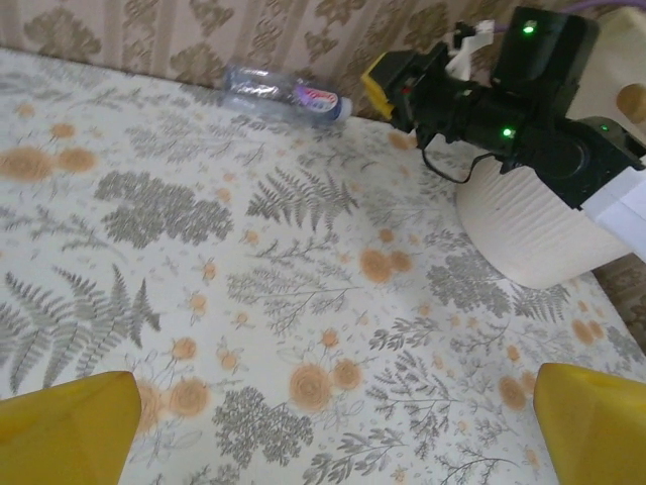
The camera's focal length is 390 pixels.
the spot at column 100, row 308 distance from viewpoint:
32 cm
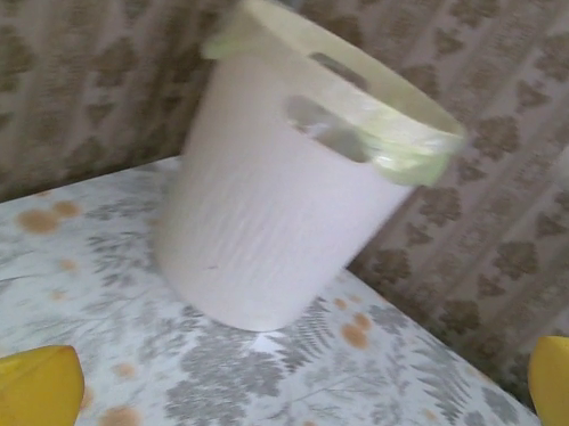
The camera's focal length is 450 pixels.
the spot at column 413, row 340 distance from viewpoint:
66 cm
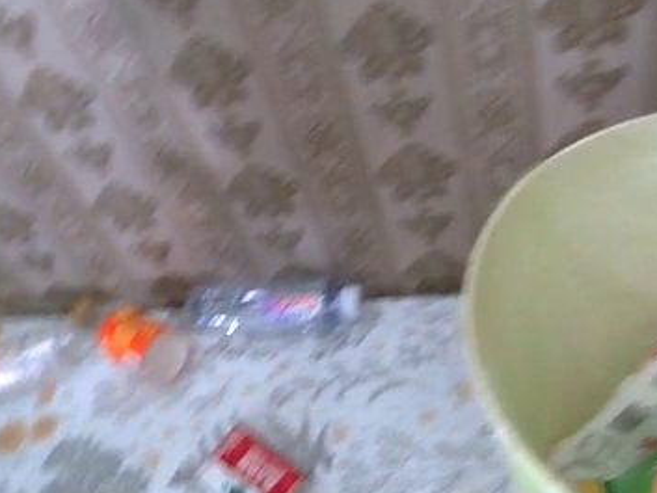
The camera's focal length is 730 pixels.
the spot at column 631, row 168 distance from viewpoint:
43 cm
